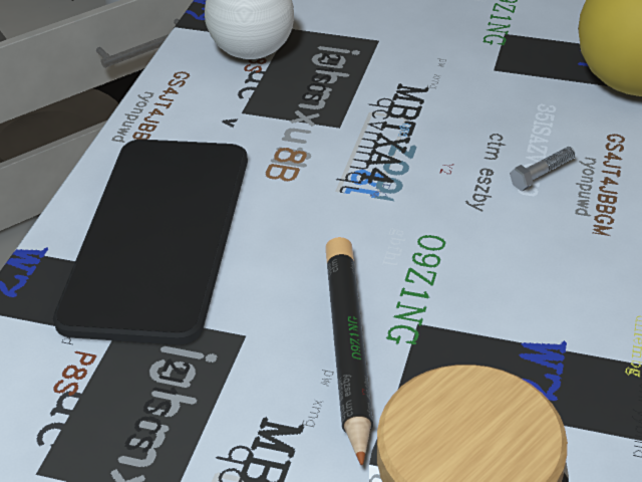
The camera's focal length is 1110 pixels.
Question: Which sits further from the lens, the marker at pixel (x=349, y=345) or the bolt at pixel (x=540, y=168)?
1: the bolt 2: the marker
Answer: 1

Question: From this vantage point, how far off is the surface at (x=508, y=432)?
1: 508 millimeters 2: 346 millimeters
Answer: 2

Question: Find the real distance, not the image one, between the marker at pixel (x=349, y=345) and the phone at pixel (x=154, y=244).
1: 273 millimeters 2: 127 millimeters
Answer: 2

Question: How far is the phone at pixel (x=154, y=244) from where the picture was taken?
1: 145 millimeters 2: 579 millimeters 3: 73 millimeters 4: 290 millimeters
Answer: 2

